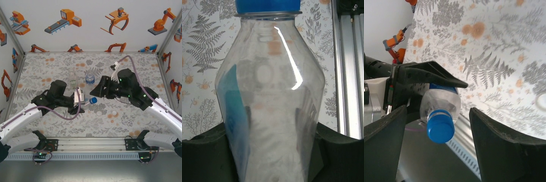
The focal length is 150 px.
[request] Sideways move to line up with the round blue plastic cap located at x=440, y=128, please.
[reply] Right by 0.003 m
[request] please estimate depth for the round blue plastic cap located at x=440, y=128
[reply] 0.157 m
